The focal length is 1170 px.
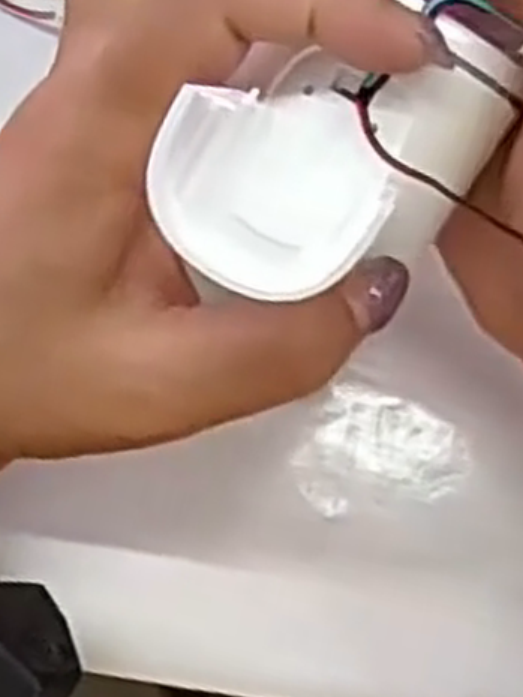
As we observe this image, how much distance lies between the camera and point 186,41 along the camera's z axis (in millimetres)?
201

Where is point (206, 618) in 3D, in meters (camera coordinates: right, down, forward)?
(-0.014, 0.069, 0.310)

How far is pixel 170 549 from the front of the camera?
1.024 feet

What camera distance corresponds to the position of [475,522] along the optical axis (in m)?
0.318

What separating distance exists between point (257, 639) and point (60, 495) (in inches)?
2.45

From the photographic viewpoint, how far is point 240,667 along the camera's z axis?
308 millimetres

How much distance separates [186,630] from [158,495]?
0.035 m

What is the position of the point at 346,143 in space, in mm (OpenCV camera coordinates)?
(16, -38, 214)

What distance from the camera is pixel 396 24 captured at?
0.645 ft

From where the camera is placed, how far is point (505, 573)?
31.3 cm

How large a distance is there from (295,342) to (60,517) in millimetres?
121

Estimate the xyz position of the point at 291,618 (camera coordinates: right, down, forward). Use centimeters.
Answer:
(0.8, 6.9, 31.0)

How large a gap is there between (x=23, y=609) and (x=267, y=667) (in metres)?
0.078

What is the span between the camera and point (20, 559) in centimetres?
30.2

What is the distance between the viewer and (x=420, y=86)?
0.699 ft

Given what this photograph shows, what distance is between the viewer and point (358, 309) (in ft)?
0.710

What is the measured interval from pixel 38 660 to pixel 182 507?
3.03 inches
